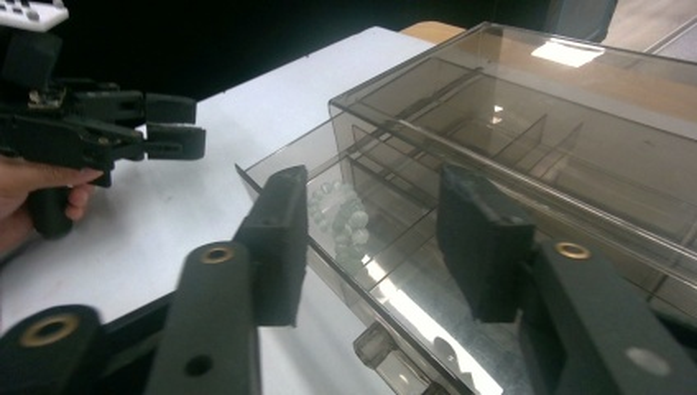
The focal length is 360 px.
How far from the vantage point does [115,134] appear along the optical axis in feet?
0.767

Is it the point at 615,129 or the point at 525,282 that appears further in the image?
the point at 615,129

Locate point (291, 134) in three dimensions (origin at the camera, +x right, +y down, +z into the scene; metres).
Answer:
(-0.056, -0.063, 0.359)

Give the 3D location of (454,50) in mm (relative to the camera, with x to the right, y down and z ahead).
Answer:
(64, -88, 214)

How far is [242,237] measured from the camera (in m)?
0.074

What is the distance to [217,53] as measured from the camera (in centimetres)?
85.6

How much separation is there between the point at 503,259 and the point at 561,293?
1.5 cm

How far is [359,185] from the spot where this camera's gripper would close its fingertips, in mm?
88

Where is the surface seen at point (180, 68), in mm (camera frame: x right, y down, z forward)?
(-383, -294, 811)

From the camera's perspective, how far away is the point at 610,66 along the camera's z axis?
0.181 meters

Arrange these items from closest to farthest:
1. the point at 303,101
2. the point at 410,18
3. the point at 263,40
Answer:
the point at 303,101 < the point at 263,40 < the point at 410,18

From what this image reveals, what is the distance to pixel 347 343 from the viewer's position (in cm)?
20.1

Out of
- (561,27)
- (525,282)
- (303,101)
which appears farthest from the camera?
(561,27)

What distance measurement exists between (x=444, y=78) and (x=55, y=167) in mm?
255

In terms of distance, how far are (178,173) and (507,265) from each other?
323mm

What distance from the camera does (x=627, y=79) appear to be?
0.172 metres

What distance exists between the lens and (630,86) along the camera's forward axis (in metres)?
0.169

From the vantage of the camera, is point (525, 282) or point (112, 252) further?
point (112, 252)

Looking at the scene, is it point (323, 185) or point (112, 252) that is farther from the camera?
point (112, 252)

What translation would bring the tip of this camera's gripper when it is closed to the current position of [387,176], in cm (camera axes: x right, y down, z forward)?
(1.1, -1.7, 7.1)

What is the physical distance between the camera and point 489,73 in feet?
0.679

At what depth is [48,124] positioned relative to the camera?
0.213 meters

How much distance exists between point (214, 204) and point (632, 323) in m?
0.288

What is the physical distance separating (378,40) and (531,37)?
0.320 meters

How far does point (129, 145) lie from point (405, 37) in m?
0.390

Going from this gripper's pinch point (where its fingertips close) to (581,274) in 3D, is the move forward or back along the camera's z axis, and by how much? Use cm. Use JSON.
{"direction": "back", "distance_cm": 4.8}

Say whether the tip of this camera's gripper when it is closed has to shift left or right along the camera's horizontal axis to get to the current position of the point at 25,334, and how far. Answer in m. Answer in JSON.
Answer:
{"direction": "left", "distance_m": 0.056}
